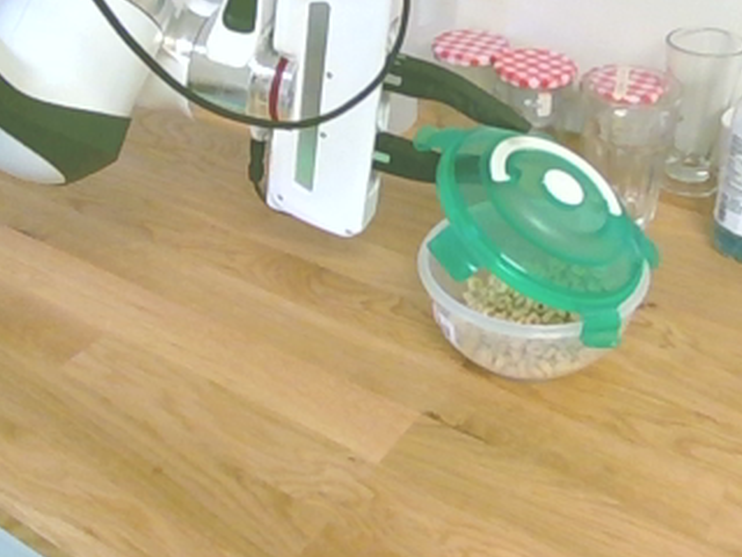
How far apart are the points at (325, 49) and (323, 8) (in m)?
0.028
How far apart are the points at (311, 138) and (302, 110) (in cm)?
2.0
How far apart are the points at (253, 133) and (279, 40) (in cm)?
7.1
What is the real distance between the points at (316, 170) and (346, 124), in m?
0.046
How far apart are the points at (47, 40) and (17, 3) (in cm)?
3.1
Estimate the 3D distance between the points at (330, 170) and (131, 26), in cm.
16.8
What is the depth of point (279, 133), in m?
0.629
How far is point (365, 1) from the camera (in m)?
0.564
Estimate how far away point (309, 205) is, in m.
0.650
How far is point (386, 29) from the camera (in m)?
0.601
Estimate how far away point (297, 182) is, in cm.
64.7
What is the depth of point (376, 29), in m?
0.572
